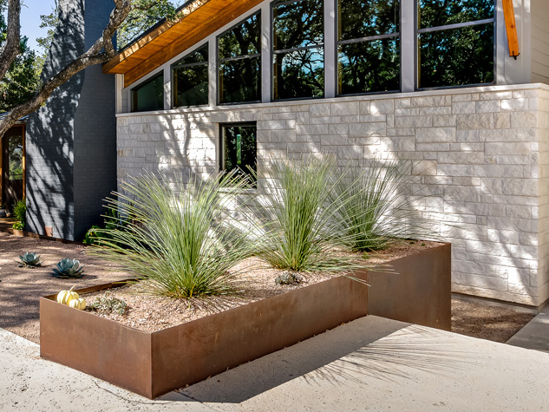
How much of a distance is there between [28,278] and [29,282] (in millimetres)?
210

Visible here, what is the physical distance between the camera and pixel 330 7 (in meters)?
7.63

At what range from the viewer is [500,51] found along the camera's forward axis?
6.63 meters

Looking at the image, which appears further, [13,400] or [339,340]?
[339,340]

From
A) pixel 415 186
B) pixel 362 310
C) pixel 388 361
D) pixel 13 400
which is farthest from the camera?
pixel 415 186

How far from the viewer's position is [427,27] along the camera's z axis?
710cm

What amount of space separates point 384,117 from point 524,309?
96.7 inches

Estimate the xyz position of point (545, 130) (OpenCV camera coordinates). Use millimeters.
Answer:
(2671, -816, 6566)

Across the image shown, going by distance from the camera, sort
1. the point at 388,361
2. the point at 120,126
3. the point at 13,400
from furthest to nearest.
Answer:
the point at 120,126 > the point at 388,361 > the point at 13,400

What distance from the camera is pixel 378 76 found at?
24.4 ft

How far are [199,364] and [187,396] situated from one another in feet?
0.65

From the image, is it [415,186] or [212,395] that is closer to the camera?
[212,395]

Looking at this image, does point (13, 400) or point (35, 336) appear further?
point (35, 336)

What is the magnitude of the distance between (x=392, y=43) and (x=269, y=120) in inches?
74.4

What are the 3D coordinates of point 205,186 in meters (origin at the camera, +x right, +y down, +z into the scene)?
(-0.52, -0.15, 4.11)

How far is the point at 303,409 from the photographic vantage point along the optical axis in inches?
111

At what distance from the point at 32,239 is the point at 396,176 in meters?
6.36

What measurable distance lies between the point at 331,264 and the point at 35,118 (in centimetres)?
789

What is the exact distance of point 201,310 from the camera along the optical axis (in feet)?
10.5

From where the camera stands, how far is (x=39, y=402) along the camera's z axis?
2722 millimetres

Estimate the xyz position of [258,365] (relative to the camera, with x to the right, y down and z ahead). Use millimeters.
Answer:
(-118, 865, 3308)

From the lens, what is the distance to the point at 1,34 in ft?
40.4

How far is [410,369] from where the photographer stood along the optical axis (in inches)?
137
